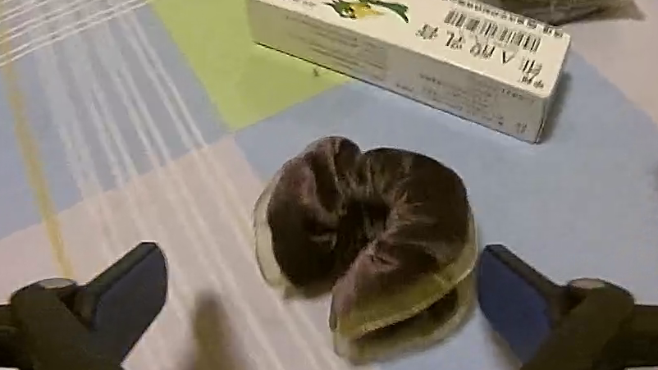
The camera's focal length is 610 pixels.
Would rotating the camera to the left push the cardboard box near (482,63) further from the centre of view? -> yes
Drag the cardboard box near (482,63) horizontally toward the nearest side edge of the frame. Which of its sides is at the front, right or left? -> right
